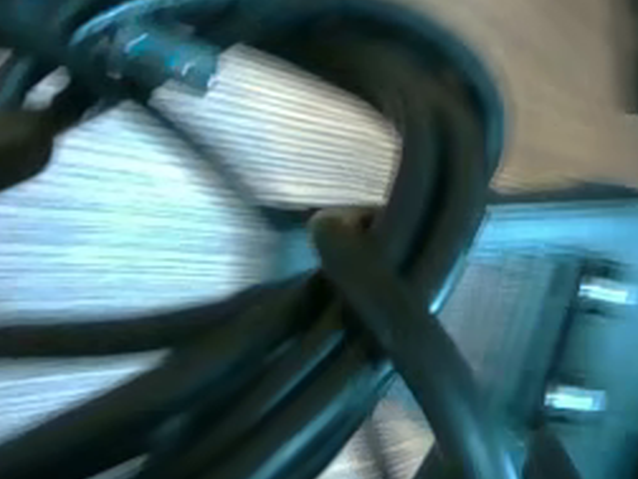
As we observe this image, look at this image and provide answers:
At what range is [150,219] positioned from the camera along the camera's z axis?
28.5cm

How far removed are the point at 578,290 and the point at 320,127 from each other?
0.660 ft

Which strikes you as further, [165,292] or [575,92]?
[575,92]

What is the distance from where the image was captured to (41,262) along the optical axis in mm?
259

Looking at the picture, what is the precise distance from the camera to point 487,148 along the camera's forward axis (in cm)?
11.7

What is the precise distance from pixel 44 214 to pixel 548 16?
0.324 metres

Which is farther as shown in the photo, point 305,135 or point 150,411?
point 305,135

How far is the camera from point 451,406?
0.273ft

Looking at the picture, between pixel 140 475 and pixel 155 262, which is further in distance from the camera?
pixel 155 262

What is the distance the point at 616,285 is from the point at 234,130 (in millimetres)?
184

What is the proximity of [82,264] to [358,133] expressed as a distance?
0.437 feet

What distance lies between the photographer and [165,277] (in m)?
0.295

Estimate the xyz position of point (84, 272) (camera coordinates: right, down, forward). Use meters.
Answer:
(-0.068, 0.009, 0.271)

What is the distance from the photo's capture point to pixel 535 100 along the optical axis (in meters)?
0.478

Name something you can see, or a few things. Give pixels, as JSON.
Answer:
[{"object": "cables", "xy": [221, 442]}]

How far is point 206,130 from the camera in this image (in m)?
0.294

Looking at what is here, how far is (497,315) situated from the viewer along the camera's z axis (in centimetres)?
15.3

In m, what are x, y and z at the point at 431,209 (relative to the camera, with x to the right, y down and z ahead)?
(0.016, -0.004, 0.112)
